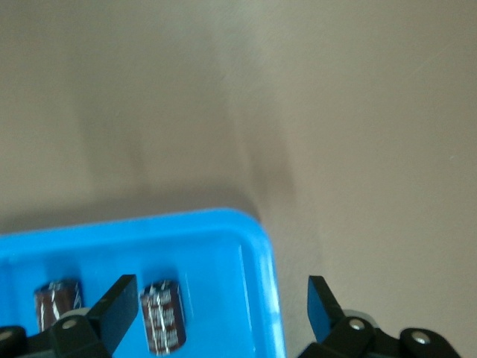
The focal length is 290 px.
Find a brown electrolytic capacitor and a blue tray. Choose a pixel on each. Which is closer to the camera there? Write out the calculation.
Brown electrolytic capacitor: pixel (161, 303), depth ≈ 20.7 cm
Blue tray: pixel (216, 251), depth ≈ 23.6 cm
Compare the depths: 20.7 < 23.6
Closer to the camera: brown electrolytic capacitor
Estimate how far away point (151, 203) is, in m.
0.24
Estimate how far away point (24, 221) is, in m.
0.24
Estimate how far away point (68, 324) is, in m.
0.10
